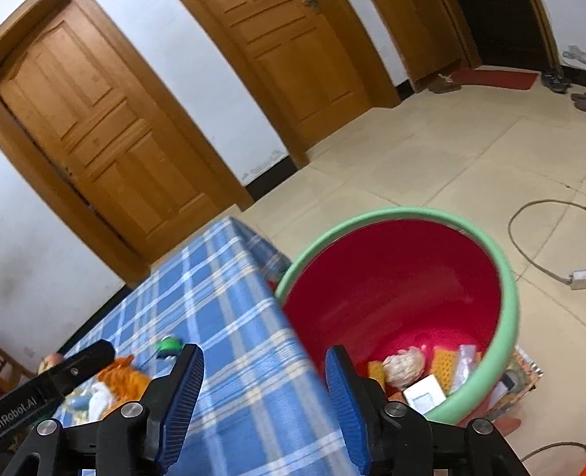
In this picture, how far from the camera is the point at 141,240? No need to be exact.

6 ft.

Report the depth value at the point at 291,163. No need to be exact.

6 ft.

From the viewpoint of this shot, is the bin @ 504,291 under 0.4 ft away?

No.

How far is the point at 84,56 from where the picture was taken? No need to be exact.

4 ft.

